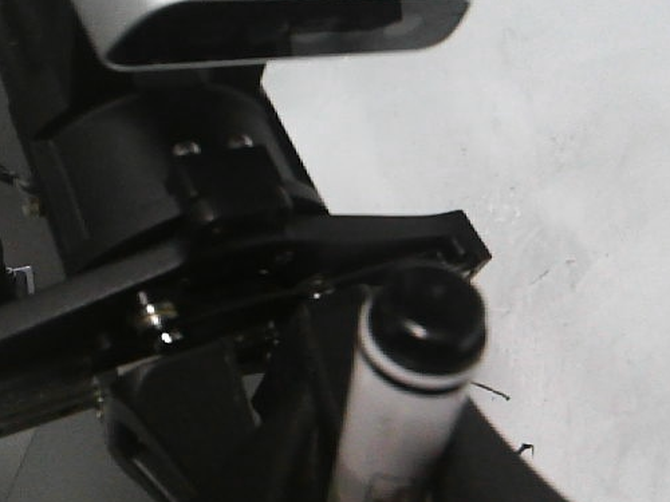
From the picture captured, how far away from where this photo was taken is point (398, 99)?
388 millimetres

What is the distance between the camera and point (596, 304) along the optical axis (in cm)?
25.8

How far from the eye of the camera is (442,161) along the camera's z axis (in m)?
0.345

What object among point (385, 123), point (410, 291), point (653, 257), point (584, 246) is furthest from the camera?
point (385, 123)

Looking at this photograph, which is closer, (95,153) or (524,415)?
(95,153)

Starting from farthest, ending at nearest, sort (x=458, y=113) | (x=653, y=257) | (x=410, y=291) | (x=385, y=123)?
1. (x=385, y=123)
2. (x=458, y=113)
3. (x=653, y=257)
4. (x=410, y=291)

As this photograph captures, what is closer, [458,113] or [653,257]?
[653,257]

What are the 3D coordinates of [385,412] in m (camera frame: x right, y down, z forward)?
(0.006, 0.020, 0.082)

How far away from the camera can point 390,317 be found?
3.04 inches

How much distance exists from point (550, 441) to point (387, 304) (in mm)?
201

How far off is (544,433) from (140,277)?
0.606ft

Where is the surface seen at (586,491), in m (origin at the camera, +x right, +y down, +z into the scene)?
(0.091, 0.087, 0.234)

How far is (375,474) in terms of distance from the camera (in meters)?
0.093

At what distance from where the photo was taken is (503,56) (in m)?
0.342

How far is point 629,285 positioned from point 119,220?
19.6 centimetres

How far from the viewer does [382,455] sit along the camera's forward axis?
0.089 metres

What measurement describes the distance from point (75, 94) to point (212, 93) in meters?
0.030

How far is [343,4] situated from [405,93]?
0.282 meters

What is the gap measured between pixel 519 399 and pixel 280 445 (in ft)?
0.649

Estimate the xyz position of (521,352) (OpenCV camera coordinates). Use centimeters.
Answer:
(7.9, 4.3, 27.3)

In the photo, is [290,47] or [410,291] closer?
[410,291]

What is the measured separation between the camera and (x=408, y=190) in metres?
0.355

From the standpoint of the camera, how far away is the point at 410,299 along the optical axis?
7.8 cm
